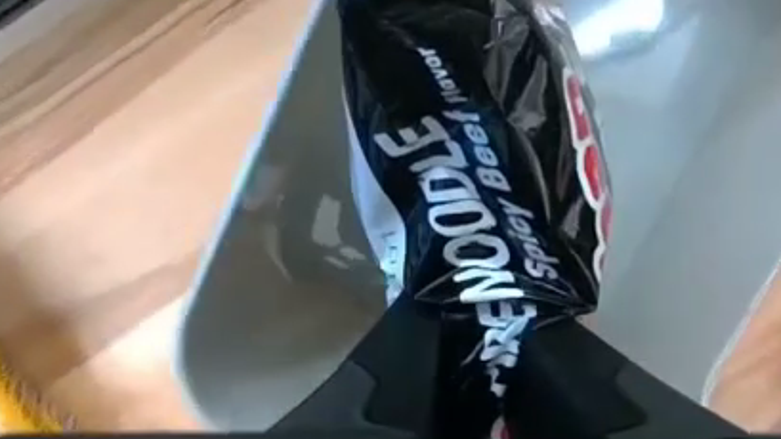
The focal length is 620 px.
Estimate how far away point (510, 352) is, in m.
0.09
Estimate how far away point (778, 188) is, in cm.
21.9
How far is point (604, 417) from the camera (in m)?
0.06
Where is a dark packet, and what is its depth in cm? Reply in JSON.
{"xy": [480, 180], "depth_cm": 9.1}
